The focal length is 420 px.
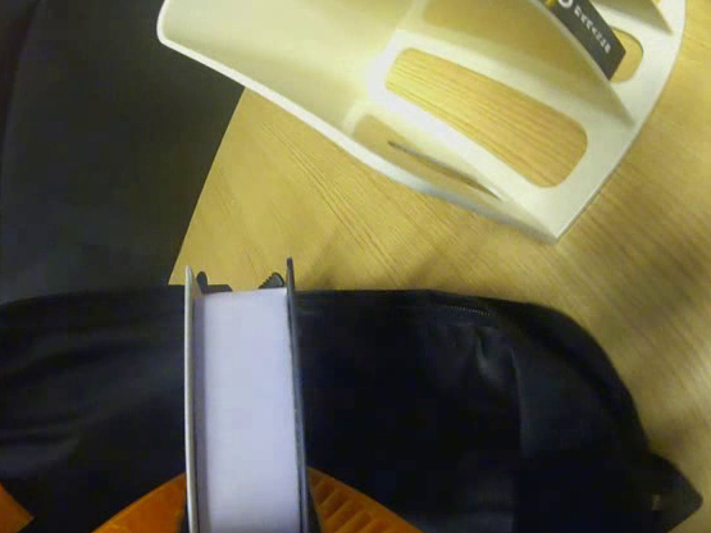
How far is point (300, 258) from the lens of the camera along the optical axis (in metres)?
0.392

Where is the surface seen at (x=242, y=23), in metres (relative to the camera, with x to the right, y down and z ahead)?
(-0.063, -0.199, 0.240)

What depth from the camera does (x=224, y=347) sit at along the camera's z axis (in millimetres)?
121

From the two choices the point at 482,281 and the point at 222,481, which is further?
the point at 482,281

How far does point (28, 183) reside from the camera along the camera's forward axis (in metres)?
0.413

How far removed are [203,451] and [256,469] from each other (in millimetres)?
17

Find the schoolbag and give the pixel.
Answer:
(437, 385)

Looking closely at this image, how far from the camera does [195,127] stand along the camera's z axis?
1.712 feet

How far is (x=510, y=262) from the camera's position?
22.7cm

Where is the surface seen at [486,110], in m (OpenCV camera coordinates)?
(0.090, -0.111, 0.238)

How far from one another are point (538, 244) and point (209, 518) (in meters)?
0.209

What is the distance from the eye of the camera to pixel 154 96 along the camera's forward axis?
445 mm

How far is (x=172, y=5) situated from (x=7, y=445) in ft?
1.006

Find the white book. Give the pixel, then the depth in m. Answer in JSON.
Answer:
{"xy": [241, 477], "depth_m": 0.100}

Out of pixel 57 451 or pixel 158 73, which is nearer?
pixel 57 451

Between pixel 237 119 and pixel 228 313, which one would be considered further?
pixel 237 119

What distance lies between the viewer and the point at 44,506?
0.104m

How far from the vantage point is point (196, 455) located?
0.334 feet

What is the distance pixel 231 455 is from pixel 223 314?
0.051 metres
